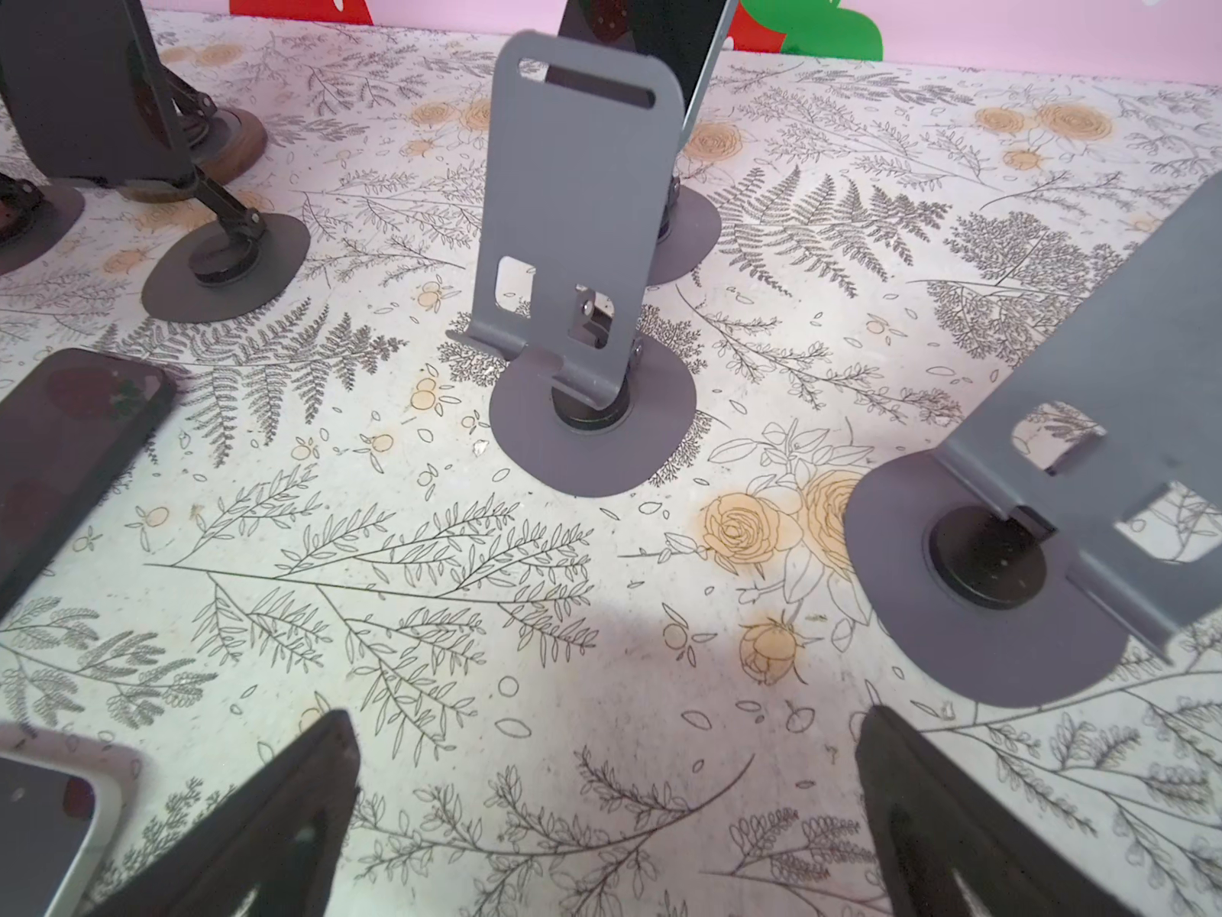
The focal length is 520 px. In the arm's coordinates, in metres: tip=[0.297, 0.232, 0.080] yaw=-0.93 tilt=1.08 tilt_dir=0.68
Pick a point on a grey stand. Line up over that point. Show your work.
Grey stand: pixel (1199, 354)
Where the gripper would land: (616, 773)
Gap right in the picture: about 0.125 m
Gap up in the picture: about 0.062 m
Picture right, in the arm's axes = (cos(yaw), sin(yaw)) = (cos(-0.93), sin(-0.93)) = (0.598, -0.802)
Picture up, in the arm's axes = (-sin(yaw), cos(yaw)) = (0.802, 0.598)
Move = gap right * picture right + gap up * picture up = 0.125 * (0.598, -0.802) + 0.062 * (0.802, 0.598) = (0.124, -0.063) m
New position = tip + move = (0.297, 0.232) + (0.124, -0.063) = (0.421, 0.169) m
Distance to move = sqrt(0.124^2 + (-0.063)^2) = 0.139 m
Already lined up (within 0.02 m)? 0.139 >= 0.02, so no
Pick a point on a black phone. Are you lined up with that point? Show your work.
Black phone: pixel (74, 65)
Where the gripper would land: (616, 773)
Gap right in the picture: about -0.210 m
Gap up in the picture: about 0.223 m
Picture right, in the arm's axes = (cos(yaw), sin(yaw)) = (cos(-0.93), sin(-0.93)) = (0.598, -0.802)
Picture up, in the arm's axes = (-sin(yaw), cos(yaw)) = (0.802, 0.598)
Move = gap right * picture right + gap up * picture up = -0.210 * (0.598, -0.802) + 0.223 * (0.802, 0.598) = (0.053, 0.302) m
New position = tip + move = (0.297, 0.232) + (0.053, 0.302) = (0.350, 0.534) m
Distance to move = sqrt(0.053^2 + 0.302^2) = 0.307 m
Lined up (within 0.02 m)? 0.307 >= 0.02, so no
